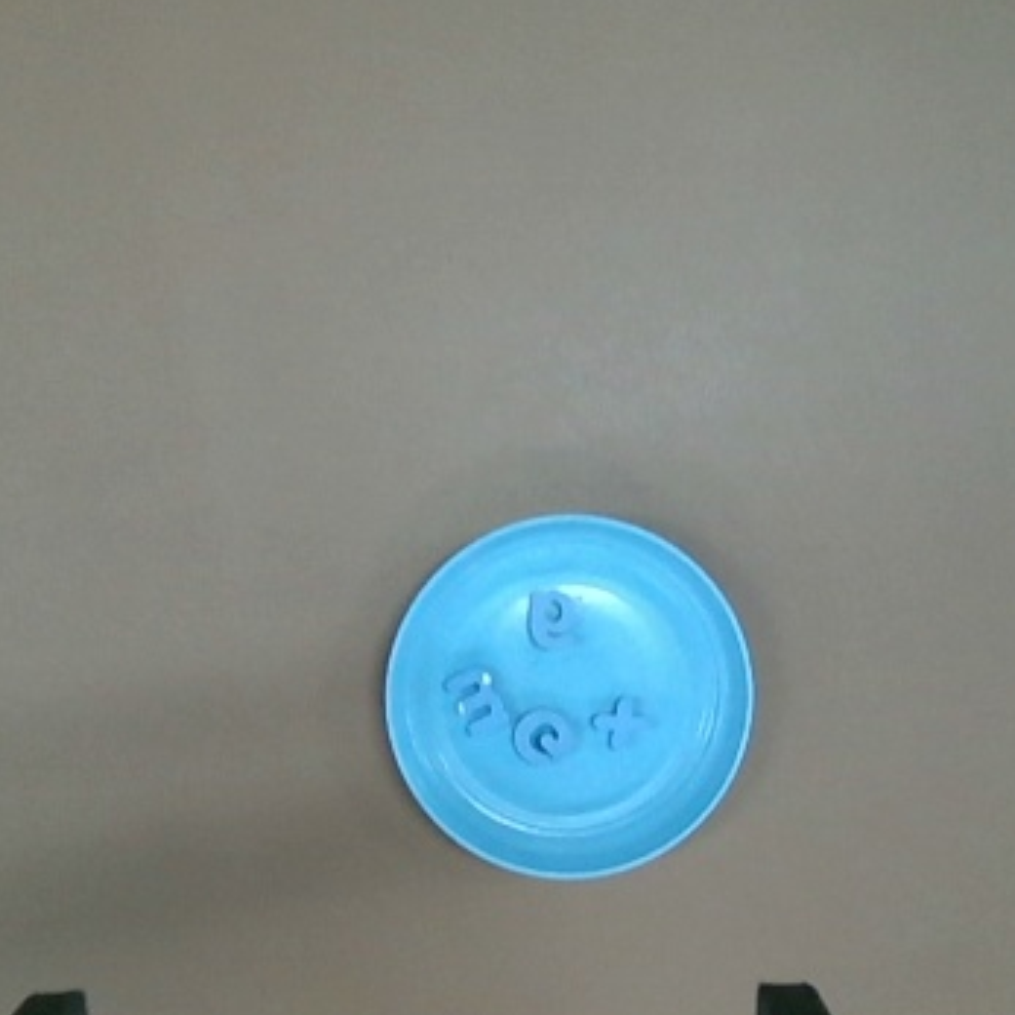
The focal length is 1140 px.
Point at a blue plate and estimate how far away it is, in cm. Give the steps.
Position in the image: (571, 662)
Edges: (387, 697), (753, 697)
Size in pixels = 753 - 387 = 366 px
Actual size ≈ 19.7 cm
Depth = focal length × actual size / size in pixels = 1140 × 19.7 / 366 = 61.4 cm
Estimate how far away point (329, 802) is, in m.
0.636
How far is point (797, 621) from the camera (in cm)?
63.0
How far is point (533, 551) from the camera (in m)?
0.616
